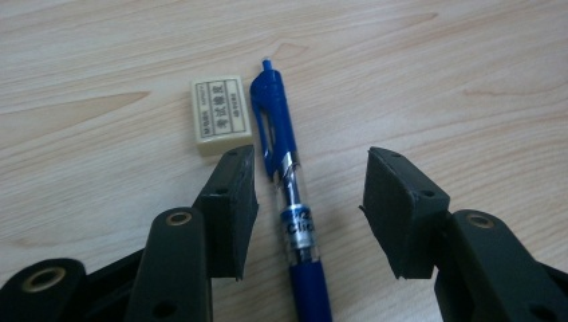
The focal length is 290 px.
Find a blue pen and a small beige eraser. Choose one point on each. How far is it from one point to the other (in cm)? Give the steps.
Blue pen: at (267, 86), depth ≈ 13.0 cm
Small beige eraser: at (224, 133), depth ≈ 11.5 cm
Gap in the image plane ≈ 2.8 cm
Depth gap = 13.0 - 11.5 = 1.5 cm
Total distance = √(gap in the image plane² + depth gap²) = √(2.8² + 1.5²) = 3.2 cm
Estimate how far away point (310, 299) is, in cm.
9.5
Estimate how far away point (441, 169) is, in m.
0.131
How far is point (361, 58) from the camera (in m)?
0.158
